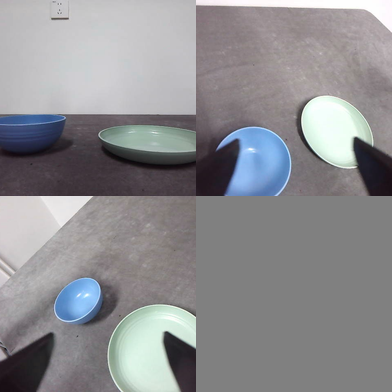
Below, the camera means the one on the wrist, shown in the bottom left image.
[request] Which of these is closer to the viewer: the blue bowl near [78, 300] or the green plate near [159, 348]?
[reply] The green plate
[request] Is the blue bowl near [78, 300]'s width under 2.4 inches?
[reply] No
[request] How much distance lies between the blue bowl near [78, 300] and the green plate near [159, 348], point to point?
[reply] Around 261 millimetres
